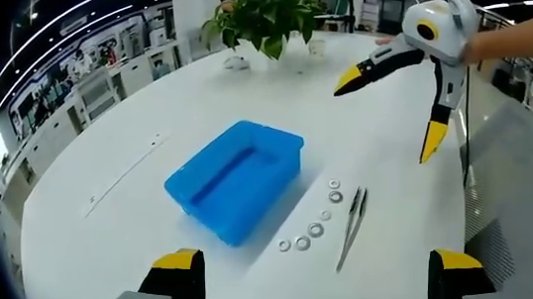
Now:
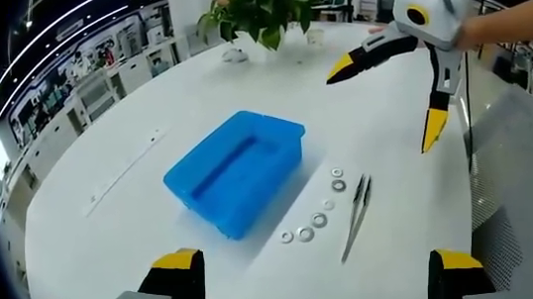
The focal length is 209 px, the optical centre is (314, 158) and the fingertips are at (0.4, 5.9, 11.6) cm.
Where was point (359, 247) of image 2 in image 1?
[355, 255]
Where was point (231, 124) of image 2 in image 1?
[231, 133]
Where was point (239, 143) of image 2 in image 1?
[238, 152]
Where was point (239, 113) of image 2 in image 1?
[239, 122]
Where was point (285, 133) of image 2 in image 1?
[285, 144]
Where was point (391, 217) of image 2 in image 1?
[387, 227]
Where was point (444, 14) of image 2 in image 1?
[453, 30]
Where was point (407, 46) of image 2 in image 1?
[413, 59]
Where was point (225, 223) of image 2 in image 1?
[224, 230]
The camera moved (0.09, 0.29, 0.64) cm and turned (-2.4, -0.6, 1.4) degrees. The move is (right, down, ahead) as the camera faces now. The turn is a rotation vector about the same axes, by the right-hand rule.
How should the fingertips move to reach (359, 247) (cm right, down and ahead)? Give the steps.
Match in image 1: (355, 255)
Lens distortion: small
Corrected for the turn = (355, 255) rotated by (2.4, 0.6, -1.4) degrees = (359, 244)
Shift in y = 244 − 247 = -3 px, too small to triangulate
Depth by eye ≈ 20.4 cm
Right of the camera ≈ 4.8 cm
Down from the camera ≈ 9.4 cm
Offset = (right, down, depth) − fingertips = (4.8, 9.4, 20.4) − (0.4, 5.9, 11.6) = (4.4, 3.5, 8.8) cm
Between the fingers? no
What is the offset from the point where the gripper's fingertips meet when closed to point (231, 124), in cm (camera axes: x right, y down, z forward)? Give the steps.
Match in image 1: (231, 133)
Lens distortion: small
Corrected for the turn = (231, 133) rotated by (2.4, 0.6, -1.4) degrees = (232, 126)
Shift in y = 126 − 124 = 2 px, too small to triangulate
Depth by eye ≈ 29.7 cm
Right of the camera ≈ -12.7 cm
Down from the camera ≈ -5.3 cm
Offset = (right, down, depth) − fingertips = (-12.7, -5.3, 29.7) − (0.4, 5.9, 11.6) = (-13.1, -11.2, 18.1) cm
Between the fingers? no
